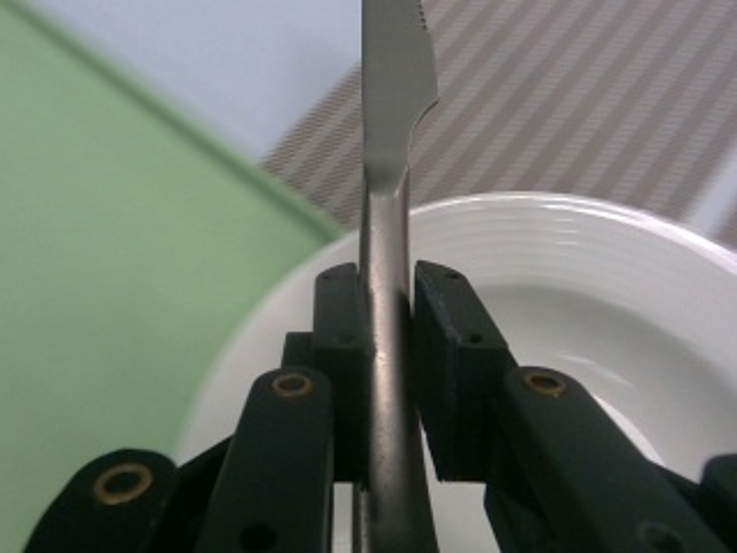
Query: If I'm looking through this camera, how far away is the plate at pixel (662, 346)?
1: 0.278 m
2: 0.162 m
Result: 2
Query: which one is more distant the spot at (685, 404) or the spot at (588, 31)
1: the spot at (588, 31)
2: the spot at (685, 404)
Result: 1
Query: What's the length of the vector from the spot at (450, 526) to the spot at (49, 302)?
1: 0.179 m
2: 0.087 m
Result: 1
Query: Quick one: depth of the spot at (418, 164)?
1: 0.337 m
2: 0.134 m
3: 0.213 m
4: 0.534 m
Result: 3
